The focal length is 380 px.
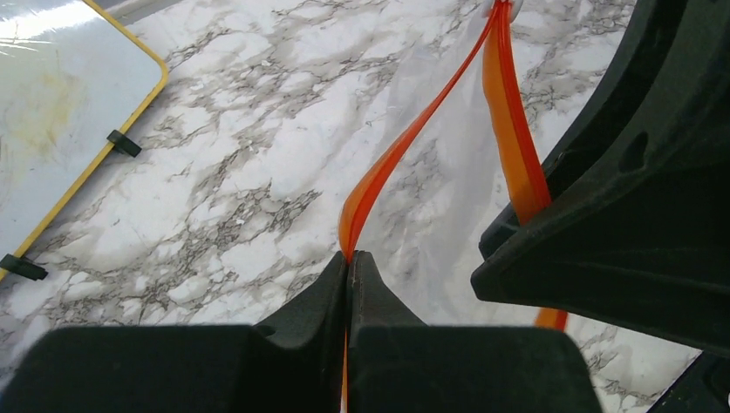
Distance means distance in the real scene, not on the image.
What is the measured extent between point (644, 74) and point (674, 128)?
1.36 inches

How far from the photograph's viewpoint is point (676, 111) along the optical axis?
0.068 m

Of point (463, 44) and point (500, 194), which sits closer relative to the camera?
point (500, 194)

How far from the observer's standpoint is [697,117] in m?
0.067

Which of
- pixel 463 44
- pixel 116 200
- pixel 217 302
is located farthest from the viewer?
pixel 463 44

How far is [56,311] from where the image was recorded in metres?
0.363

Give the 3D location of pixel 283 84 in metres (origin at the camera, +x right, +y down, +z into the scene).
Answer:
(-0.099, -0.149, 0.462)

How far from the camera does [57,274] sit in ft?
1.228

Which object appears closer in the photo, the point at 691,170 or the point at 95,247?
the point at 691,170

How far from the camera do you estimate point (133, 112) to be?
15.85 inches

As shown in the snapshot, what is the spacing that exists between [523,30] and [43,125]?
567 millimetres

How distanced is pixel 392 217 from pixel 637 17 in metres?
0.327

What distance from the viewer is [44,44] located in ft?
1.160

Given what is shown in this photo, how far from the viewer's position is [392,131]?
1.475 feet

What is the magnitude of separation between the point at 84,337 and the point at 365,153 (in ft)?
1.351

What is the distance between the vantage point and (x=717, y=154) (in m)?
0.073

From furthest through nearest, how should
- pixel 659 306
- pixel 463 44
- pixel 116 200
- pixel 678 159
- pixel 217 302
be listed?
pixel 463 44
pixel 116 200
pixel 217 302
pixel 659 306
pixel 678 159

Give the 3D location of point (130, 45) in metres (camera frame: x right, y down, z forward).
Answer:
(-0.245, -0.168, 0.397)

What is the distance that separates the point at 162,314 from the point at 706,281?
0.405 metres

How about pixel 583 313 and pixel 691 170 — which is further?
pixel 583 313

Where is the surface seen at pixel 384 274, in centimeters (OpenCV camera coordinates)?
(2.0, 7.1, 39.4)

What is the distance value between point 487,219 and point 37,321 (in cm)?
46.4

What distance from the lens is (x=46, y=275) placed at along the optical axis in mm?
364
